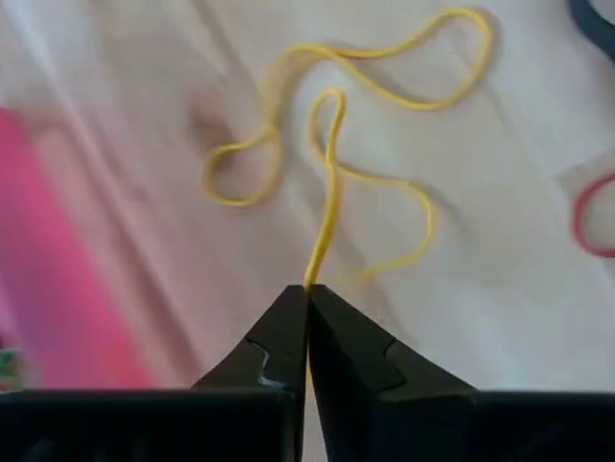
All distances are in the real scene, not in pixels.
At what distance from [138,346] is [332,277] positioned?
0.369 feet

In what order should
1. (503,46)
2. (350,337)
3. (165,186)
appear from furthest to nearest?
(165,186), (503,46), (350,337)

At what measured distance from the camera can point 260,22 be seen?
0.644ft

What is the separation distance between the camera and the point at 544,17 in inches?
6.94

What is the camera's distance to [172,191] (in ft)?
0.692

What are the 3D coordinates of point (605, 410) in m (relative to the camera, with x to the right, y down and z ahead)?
(0.025, 0.015, 0.037)

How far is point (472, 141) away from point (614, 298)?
0.086 metres

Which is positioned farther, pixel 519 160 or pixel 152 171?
pixel 152 171

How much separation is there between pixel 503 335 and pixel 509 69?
0.369 ft

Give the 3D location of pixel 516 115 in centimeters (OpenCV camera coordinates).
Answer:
(8.6, -4.8, 18.1)

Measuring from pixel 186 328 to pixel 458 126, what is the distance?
0.532 ft

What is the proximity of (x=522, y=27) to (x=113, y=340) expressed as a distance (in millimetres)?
244

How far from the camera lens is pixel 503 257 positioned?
18.6 centimetres

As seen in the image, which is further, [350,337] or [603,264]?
[603,264]

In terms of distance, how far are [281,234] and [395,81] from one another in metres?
0.086

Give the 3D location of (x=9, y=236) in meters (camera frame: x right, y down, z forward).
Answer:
(-0.171, 0.003, 0.228)

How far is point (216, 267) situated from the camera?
0.210 m

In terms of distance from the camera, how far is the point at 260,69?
0.650ft

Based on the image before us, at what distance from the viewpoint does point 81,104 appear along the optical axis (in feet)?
0.709

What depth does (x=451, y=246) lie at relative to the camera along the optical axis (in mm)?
190

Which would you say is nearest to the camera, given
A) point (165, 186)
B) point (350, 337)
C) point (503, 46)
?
point (350, 337)

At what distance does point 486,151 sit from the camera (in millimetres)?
184
